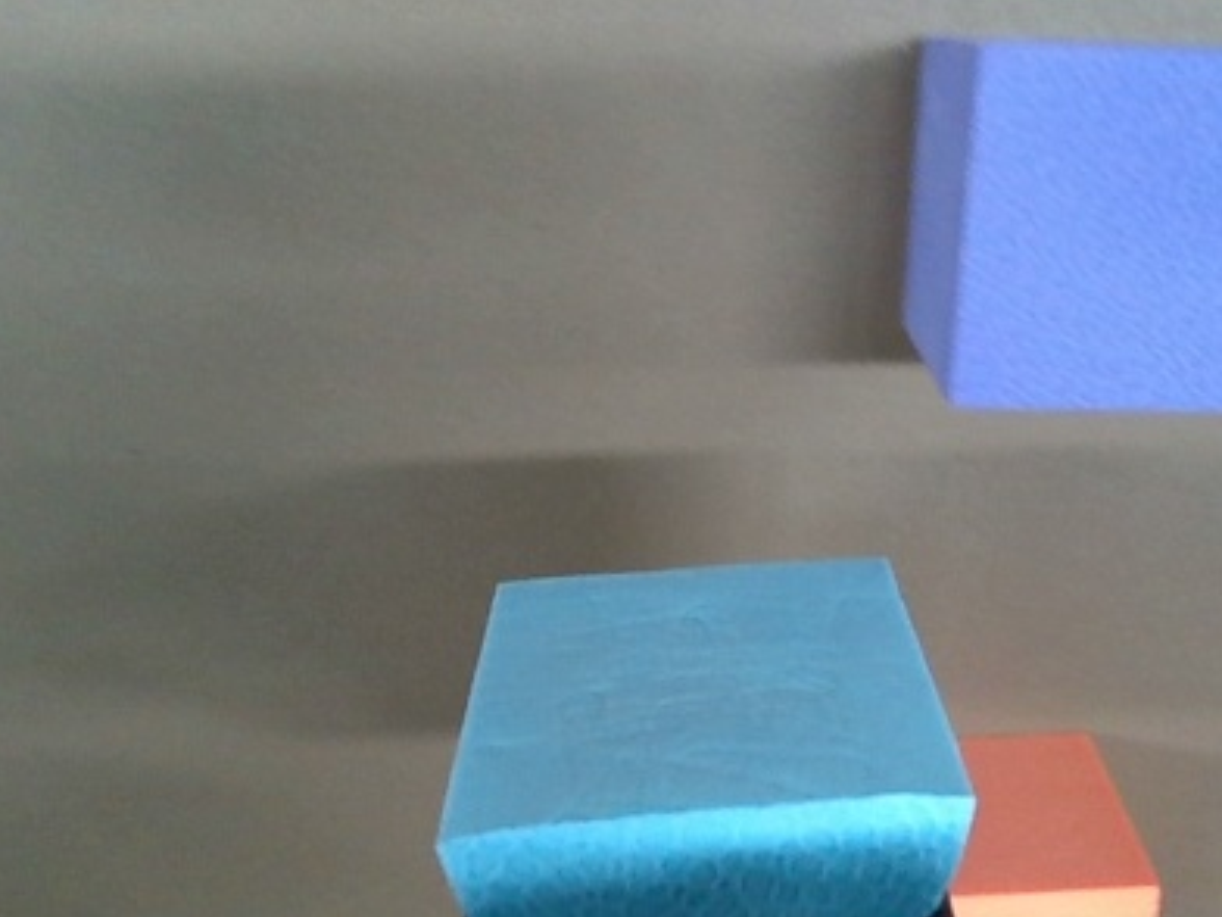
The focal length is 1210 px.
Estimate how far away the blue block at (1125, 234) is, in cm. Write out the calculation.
Physical span ≈ 5.9 cm
Edges: (1118, 410), (1133, 49)
Span in the image = √((1133 - 1118)² + (410 - 49)²) = 361 px
Depth = focal length × physical span / span in the image = 1210 × 5.9 / 361 = 19.8 cm
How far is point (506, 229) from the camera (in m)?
0.26
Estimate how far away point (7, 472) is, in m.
0.27
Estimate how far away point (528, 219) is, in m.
0.26
